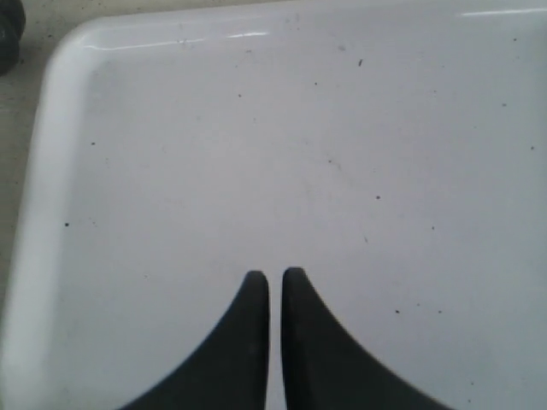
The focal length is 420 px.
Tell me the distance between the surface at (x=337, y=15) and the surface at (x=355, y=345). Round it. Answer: The segment joining the surface at (x=337, y=15) and the surface at (x=355, y=345) has a length of 17 centimetres.
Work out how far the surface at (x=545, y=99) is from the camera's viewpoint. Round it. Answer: The distance from the camera to the surface at (x=545, y=99) is 18 centimetres.
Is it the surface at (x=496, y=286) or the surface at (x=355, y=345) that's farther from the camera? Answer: For the surface at (x=496, y=286) versus the surface at (x=355, y=345), the deeper object is the surface at (x=496, y=286).
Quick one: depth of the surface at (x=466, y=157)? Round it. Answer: Measured from the camera, the surface at (x=466, y=157) is 18 centimetres away.
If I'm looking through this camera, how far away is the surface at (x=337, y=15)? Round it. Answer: The camera sees the surface at (x=337, y=15) at a depth of 20 centimetres.
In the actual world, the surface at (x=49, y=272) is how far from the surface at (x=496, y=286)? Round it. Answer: The 3D distance between the surface at (x=49, y=272) and the surface at (x=496, y=286) comes to 20 centimetres.
